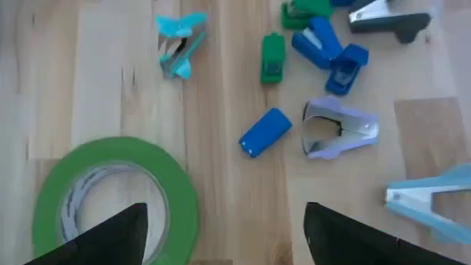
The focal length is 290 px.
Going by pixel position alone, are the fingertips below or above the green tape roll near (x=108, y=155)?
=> Below
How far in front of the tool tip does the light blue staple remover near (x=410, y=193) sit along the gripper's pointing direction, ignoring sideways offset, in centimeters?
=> 8.4 cm
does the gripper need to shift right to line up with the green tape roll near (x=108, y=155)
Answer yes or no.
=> No
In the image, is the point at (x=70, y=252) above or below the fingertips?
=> Below
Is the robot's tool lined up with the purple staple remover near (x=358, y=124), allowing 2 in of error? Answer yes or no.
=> No
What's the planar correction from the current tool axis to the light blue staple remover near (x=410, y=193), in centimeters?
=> 13.4 cm to the right, 3.1 cm down
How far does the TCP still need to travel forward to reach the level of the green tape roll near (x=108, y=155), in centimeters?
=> 11.0 cm
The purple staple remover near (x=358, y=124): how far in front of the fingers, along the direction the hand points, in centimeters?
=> 11.4 cm
